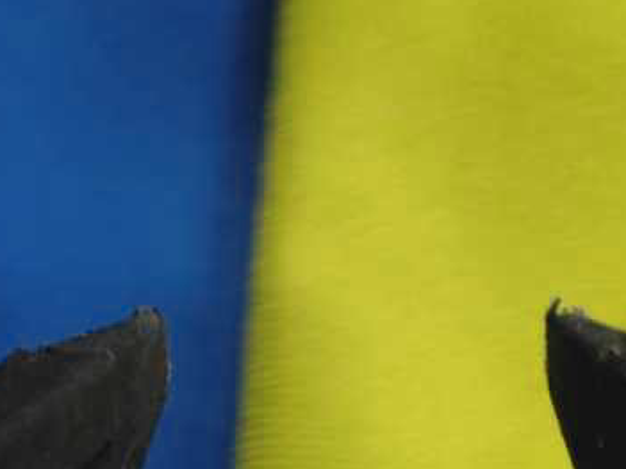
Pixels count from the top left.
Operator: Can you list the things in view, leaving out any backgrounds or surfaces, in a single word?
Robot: Gripper
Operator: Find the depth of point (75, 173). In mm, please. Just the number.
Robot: 233
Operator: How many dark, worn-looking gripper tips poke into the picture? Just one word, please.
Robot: Two
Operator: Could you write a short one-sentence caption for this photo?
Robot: A robot gripper hovers over a bright yellow, fabric-like surface beside a blue one.
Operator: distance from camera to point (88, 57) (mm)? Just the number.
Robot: 241
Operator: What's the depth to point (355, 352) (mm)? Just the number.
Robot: 216
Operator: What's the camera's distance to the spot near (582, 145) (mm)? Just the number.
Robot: 239
